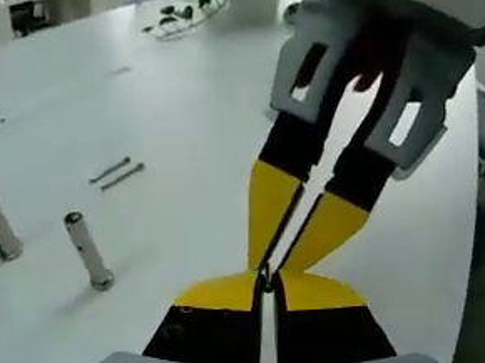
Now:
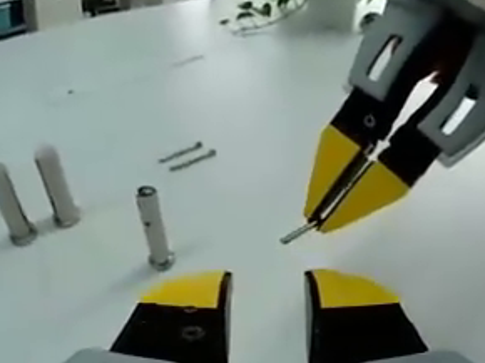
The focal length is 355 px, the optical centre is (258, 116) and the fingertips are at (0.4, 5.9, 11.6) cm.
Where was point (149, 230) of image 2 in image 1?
[83, 254]
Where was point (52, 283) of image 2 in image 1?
[4, 319]
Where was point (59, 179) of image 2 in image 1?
out of view
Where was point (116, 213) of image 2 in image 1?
[54, 239]
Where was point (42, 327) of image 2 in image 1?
[2, 361]
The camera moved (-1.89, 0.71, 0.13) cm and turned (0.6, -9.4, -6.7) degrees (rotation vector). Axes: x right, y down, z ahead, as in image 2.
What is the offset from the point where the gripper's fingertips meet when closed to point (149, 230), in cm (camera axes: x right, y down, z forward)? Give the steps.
In image 1: (83, 254)
Lens distortion: too large to triangulate
Depth ≈ 20.6 cm
Right of the camera ≈ -6.8 cm
Down from the camera ≈ 7.1 cm
Offset = (right, down, depth) - fingertips = (-6.8, 7.1, 20.6) - (0.4, 5.9, 11.6) = (-7.2, 1.2, 9.0) cm
If I closed now, would that point be between the fingertips? no
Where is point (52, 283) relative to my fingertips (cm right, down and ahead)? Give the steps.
In image 1: (4, 319)
Lens distortion: too large to triangulate
Depth ≈ 19.5 cm
Right of the camera ≈ -14.3 cm
Down from the camera ≈ 11.6 cm
Offset = (right, down, depth) - fingertips = (-14.3, 11.6, 19.5) - (0.4, 5.9, 11.6) = (-14.7, 5.7, 7.9) cm
If I closed now, would that point be between the fingertips? no
